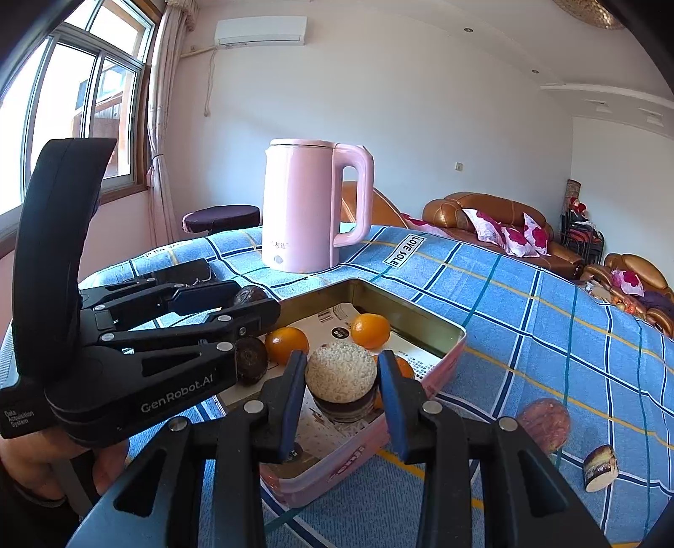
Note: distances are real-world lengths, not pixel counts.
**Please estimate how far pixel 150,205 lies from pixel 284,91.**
146 cm

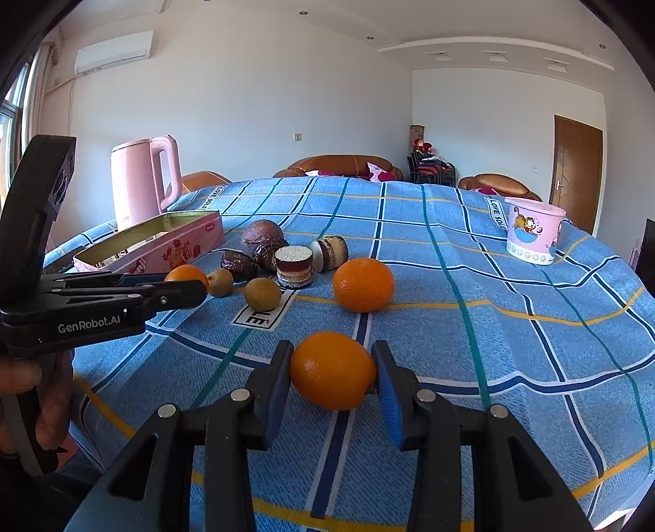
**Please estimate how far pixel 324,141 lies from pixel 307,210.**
289 cm

